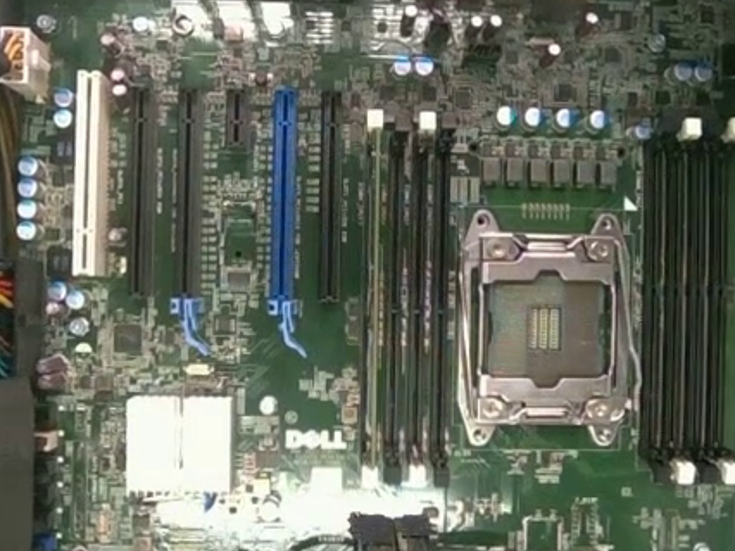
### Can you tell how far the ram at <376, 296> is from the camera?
The estimated depth of the ram at <376, 296> from the camera is 30.3cm.

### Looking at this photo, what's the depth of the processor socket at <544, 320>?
The image puts the processor socket at <544, 320> at a depth of 30.6cm.

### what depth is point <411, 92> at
The camera sees point <411, 92> at a depth of 30.8cm.

